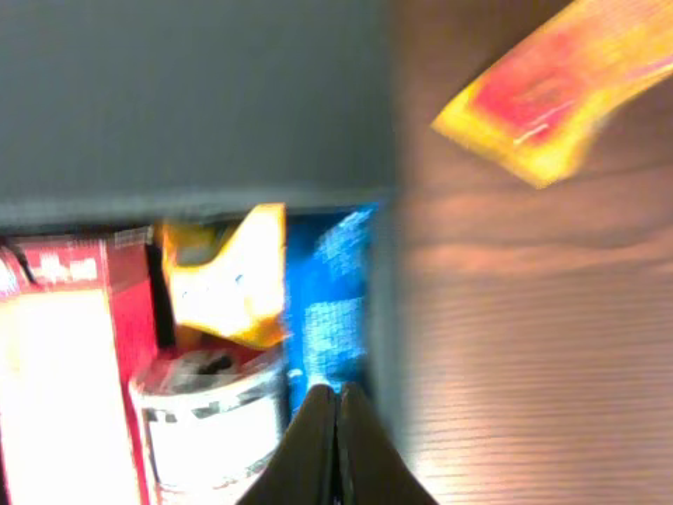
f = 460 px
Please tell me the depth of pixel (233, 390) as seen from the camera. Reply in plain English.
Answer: It's 187 millimeters away.
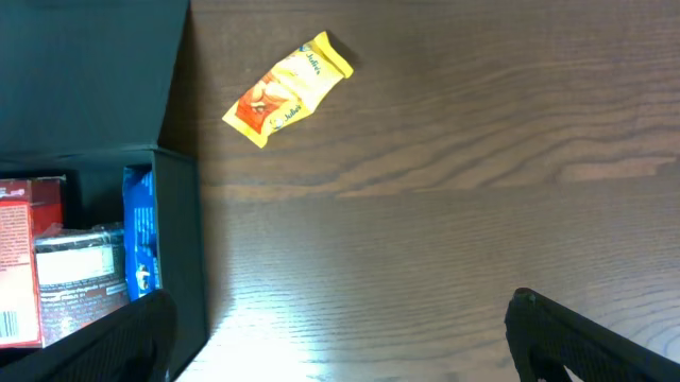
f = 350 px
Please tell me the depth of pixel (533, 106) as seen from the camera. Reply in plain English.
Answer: It's 347 millimeters away.
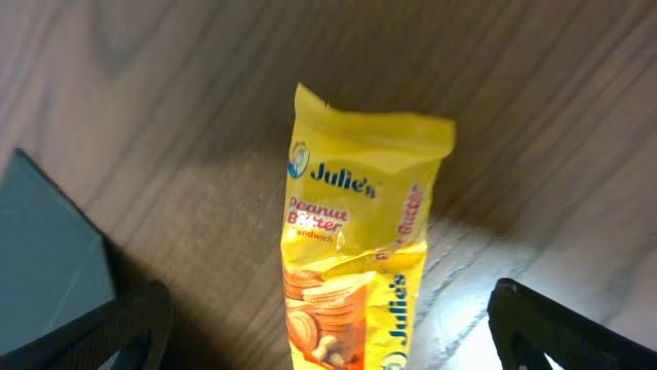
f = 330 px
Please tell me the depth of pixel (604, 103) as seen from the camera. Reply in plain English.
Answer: It's 108 millimeters away.
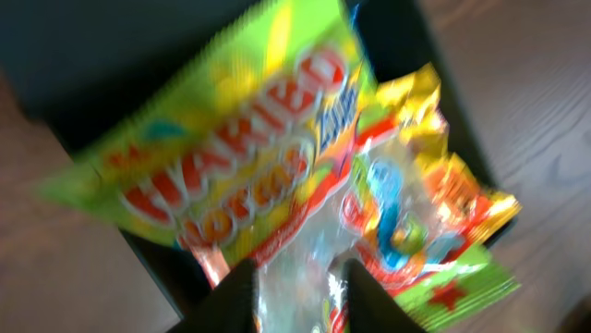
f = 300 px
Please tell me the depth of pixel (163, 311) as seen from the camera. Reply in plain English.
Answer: It's 200 millimeters away.
